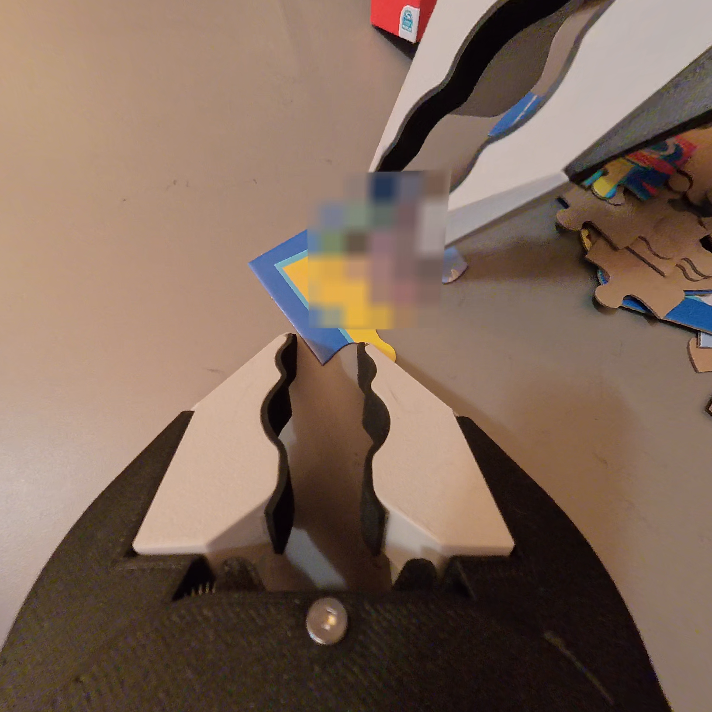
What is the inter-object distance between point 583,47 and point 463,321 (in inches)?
3.72

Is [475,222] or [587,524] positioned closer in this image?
[475,222]

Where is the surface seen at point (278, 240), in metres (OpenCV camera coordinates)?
(-0.037, -0.053, 0.165)

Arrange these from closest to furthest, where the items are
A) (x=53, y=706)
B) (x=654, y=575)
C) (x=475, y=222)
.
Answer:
1. (x=53, y=706)
2. (x=475, y=222)
3. (x=654, y=575)

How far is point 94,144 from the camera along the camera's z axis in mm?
160

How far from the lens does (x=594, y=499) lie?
0.16 m

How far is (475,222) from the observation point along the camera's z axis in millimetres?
128

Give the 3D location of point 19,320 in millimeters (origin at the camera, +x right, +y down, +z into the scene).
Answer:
(-135, -14, 133)

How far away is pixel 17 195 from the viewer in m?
0.15

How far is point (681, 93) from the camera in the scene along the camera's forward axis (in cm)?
9.0

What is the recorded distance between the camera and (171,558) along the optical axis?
5.7 cm

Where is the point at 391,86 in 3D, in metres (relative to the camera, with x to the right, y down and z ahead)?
(0.018, -0.144, 0.203)

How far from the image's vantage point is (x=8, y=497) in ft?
0.38

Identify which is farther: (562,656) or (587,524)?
(587,524)

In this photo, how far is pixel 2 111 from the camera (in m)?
0.16

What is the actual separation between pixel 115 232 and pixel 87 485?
0.11 metres

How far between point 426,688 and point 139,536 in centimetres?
5.3

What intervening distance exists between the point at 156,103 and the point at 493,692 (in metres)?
0.24

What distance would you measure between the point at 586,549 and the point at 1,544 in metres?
0.17

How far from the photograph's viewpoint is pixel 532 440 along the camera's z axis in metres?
0.16

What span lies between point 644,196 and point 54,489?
299 mm

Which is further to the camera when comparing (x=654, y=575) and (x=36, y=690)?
(x=654, y=575)

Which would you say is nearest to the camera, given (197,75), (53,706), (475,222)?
(53,706)
